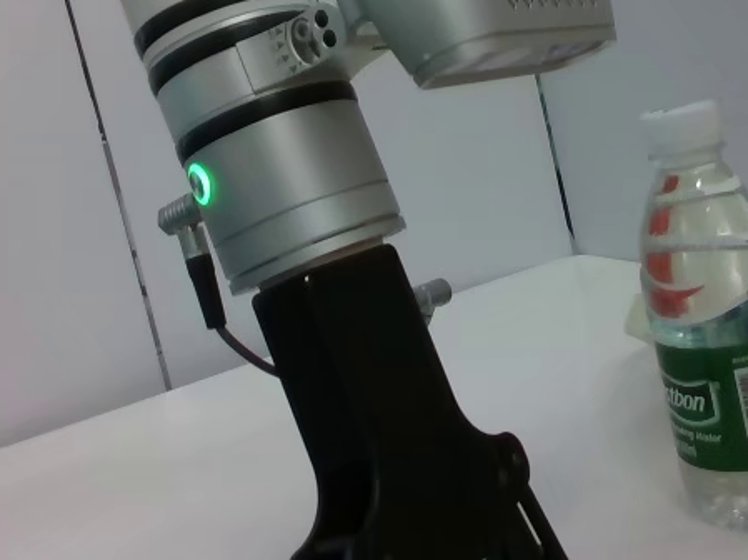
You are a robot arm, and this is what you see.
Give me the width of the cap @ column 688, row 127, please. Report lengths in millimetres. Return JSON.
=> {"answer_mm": 18}
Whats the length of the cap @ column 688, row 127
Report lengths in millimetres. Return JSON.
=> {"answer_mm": 30}
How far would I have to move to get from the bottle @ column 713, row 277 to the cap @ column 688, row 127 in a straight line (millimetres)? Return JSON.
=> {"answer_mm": 62}
